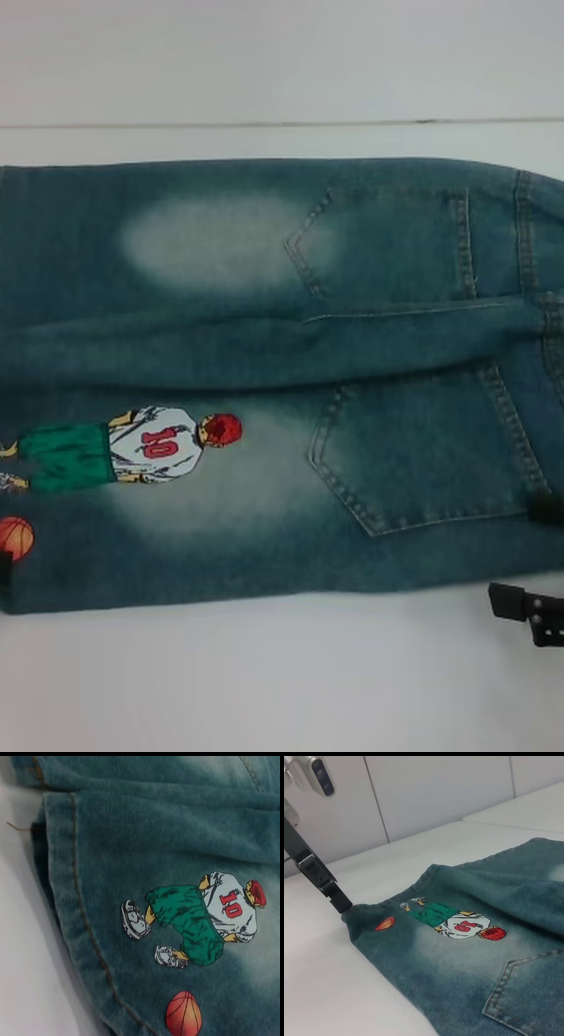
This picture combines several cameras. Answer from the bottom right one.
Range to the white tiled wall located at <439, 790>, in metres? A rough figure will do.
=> I'd say 0.90 m.
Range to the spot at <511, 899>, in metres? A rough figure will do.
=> I'd say 0.36 m.
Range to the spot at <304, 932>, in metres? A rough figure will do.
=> I'd say 0.50 m.
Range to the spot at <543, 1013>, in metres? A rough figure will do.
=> I'd say 0.25 m.
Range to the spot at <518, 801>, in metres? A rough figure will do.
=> I'd say 0.94 m.
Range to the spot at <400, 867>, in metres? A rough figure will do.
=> I'd say 0.67 m.
